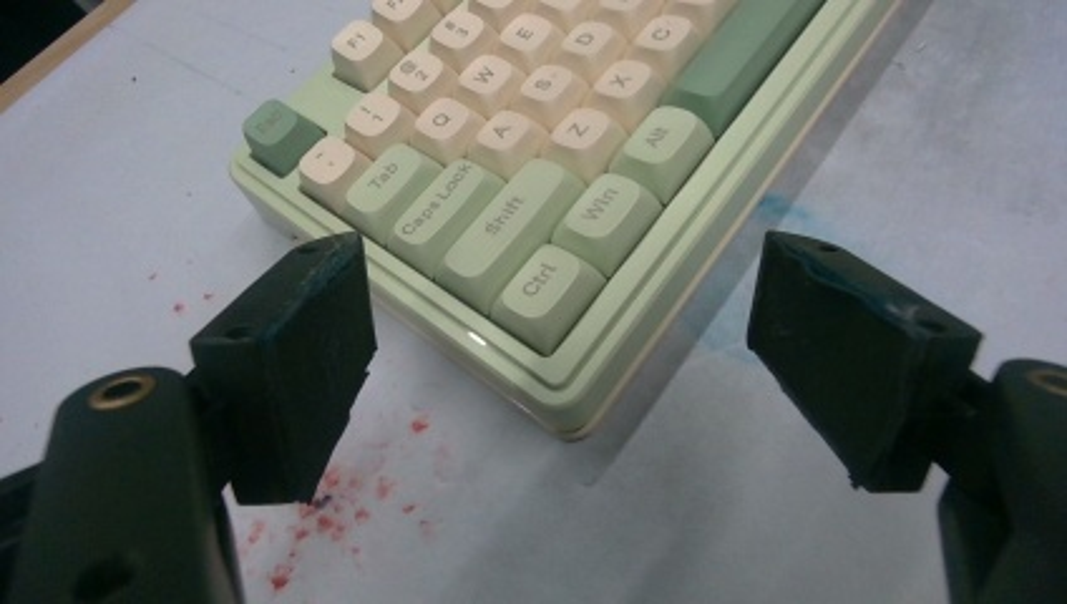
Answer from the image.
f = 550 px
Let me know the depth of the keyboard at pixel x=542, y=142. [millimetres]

145 mm

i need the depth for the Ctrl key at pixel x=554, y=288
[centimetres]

12.0 cm

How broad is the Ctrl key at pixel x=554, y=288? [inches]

0.7 in

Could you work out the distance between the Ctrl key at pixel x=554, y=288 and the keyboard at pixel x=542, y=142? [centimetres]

4.7 cm

